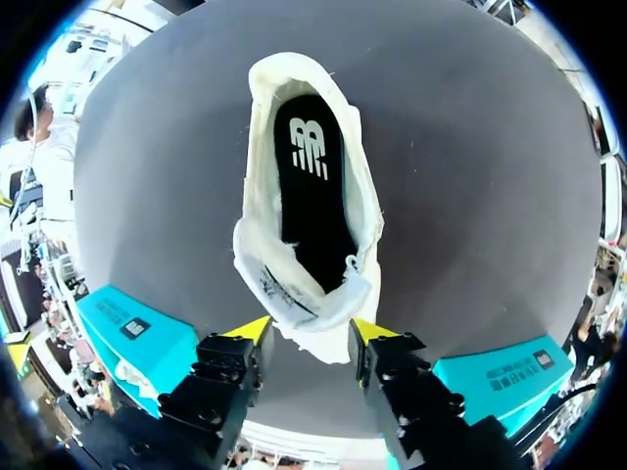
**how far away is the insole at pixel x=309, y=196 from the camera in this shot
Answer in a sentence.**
The z-distance from the camera to the insole at pixel x=309, y=196 is 179 mm.

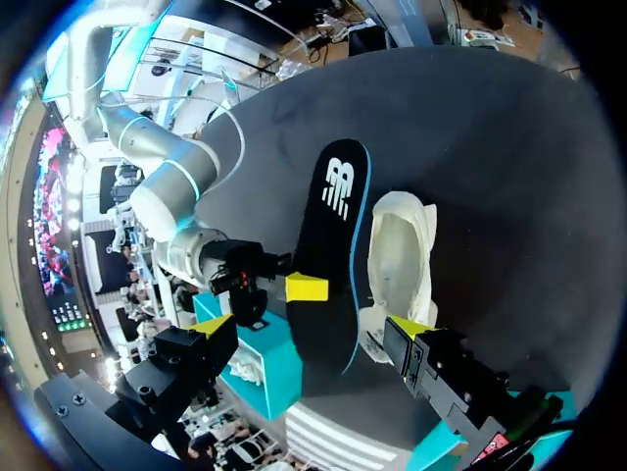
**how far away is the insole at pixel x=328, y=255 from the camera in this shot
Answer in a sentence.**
The z-distance from the camera to the insole at pixel x=328, y=255 is 192 mm.

